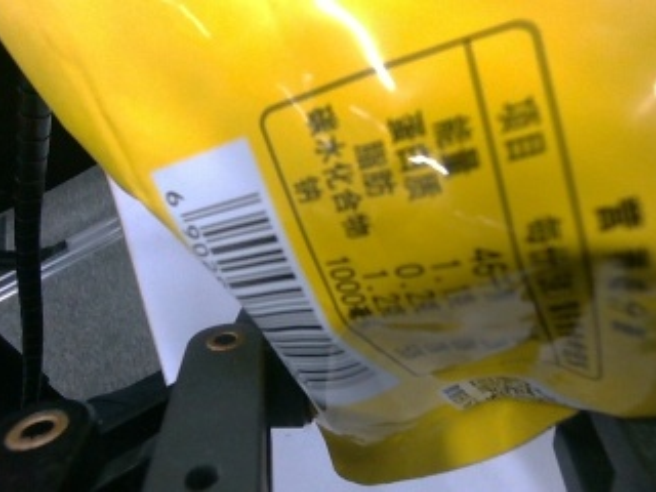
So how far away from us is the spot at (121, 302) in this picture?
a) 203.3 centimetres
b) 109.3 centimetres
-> b
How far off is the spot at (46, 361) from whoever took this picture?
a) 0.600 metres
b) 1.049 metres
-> b
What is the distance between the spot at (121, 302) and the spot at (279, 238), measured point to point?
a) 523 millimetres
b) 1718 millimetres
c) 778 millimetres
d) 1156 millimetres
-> d
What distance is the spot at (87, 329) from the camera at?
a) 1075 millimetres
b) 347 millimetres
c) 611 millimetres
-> a
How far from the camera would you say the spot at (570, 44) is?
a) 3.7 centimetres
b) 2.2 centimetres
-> a
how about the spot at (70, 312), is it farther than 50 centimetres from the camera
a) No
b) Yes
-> b
